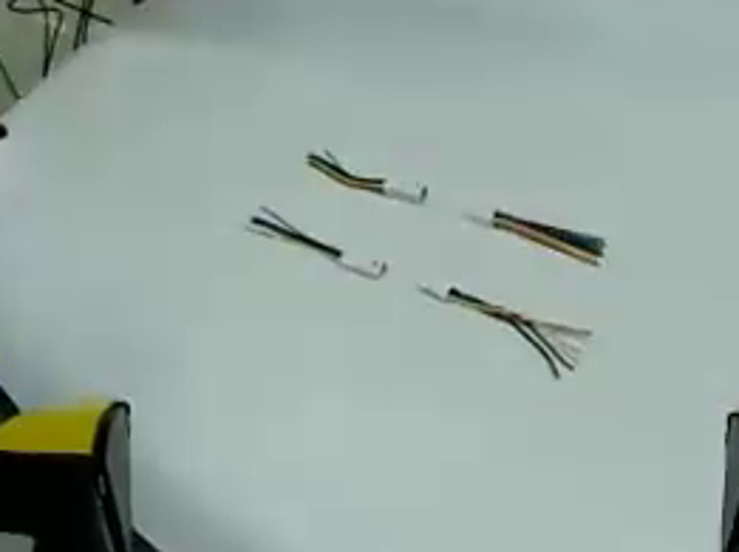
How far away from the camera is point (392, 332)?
31.1cm

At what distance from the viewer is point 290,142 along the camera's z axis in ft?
1.374

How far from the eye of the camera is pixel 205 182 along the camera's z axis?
0.411m

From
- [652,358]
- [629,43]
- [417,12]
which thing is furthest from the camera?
[417,12]

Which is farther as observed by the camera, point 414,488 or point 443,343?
point 443,343

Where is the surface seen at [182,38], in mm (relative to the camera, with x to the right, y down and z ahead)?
(-196, -235, 556)

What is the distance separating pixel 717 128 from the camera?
0.346 m

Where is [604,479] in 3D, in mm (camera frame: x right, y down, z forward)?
(101, 95, 242)

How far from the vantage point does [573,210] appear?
33.4 cm

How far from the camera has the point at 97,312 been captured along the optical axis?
0.357 meters

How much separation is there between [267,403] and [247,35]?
375 mm

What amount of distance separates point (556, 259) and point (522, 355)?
0.062 meters

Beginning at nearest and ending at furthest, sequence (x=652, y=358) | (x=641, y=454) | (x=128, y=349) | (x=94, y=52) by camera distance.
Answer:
(x=641, y=454)
(x=652, y=358)
(x=128, y=349)
(x=94, y=52)

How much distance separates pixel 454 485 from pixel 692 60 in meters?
0.358

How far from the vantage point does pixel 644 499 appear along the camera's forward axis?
9.13 inches

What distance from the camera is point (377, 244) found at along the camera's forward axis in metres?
0.349

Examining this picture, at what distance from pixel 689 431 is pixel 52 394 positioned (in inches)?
13.58

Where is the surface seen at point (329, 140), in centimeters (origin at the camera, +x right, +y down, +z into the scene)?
(-2.8, -9.5, 41.2)

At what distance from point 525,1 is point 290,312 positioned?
0.353 metres

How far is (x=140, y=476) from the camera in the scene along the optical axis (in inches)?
11.23

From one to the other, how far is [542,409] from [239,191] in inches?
9.63

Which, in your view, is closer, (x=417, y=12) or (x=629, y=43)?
(x=629, y=43)

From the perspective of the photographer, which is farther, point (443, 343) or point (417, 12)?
point (417, 12)
